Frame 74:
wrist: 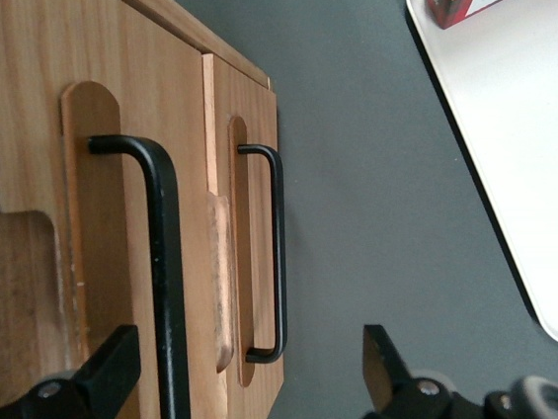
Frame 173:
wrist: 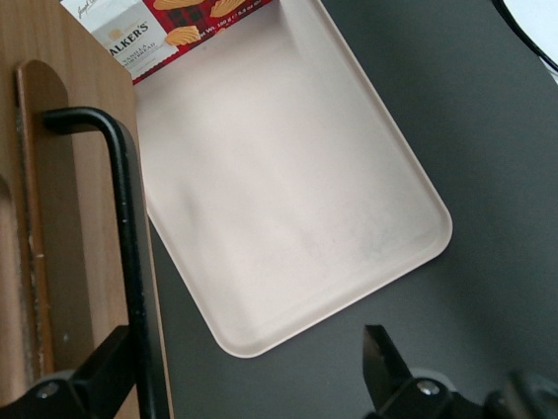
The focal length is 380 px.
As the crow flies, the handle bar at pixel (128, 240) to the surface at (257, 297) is 276 mm.
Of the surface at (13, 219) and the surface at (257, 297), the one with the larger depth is the surface at (257, 297).
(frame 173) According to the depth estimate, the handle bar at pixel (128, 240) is 136 mm from the camera.
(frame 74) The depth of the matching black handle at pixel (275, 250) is 286 mm.
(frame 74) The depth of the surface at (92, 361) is 112 mm.
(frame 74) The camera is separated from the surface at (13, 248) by 121 mm.
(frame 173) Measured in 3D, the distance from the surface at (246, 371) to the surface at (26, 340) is 306 mm.
